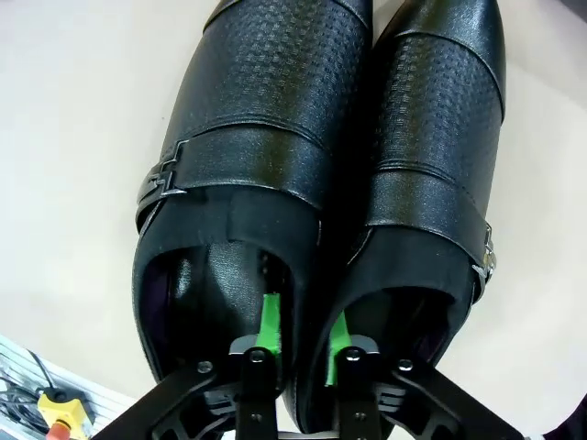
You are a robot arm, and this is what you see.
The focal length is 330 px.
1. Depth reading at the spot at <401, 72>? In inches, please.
4.9 inches
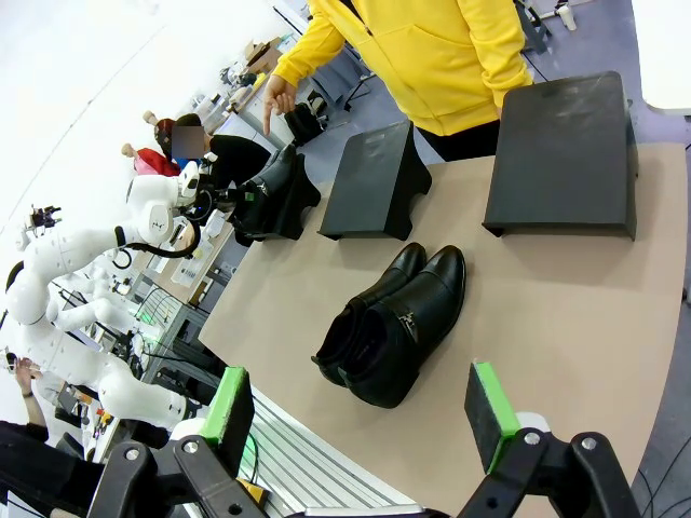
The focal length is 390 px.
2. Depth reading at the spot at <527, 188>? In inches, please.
19.6 inches
